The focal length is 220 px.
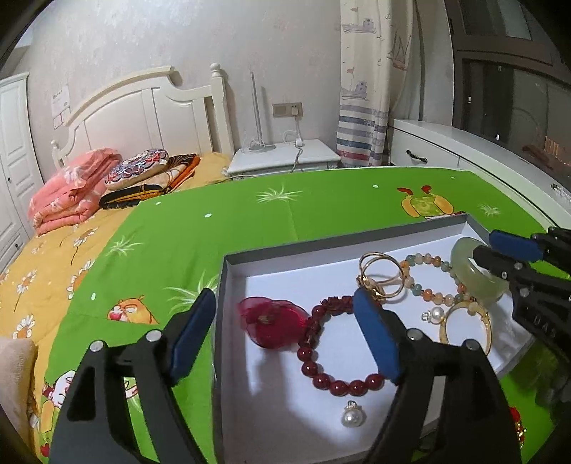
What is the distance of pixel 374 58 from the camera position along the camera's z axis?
0.677 m

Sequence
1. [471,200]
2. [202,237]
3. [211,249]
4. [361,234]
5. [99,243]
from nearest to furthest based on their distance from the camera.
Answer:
[361,234] < [211,249] < [202,237] < [471,200] < [99,243]

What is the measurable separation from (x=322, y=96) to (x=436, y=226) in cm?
122.3

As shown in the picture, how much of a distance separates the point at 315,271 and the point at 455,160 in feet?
1.918

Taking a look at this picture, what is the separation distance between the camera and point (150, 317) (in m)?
0.171

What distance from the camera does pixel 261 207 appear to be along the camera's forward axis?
0.316m

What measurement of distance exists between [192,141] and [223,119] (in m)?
0.231

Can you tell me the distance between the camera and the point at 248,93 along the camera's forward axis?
3.508 ft

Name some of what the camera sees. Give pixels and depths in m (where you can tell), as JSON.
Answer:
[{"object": "thin gold bangle", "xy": [468, 321]}, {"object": "red fabric flower", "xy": [271, 318], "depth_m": 0.141}]

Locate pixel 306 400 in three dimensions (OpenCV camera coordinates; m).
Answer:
(0.014, 0.106, 0.112)

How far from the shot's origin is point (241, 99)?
3.562 feet

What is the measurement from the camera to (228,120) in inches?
44.99

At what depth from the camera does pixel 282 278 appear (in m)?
0.198

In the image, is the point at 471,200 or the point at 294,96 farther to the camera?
the point at 294,96

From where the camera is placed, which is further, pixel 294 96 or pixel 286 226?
pixel 294 96

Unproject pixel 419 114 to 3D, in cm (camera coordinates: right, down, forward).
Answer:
(61.3, -54.9, 75.0)

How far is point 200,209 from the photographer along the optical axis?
0.331m

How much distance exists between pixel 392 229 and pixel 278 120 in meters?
1.207
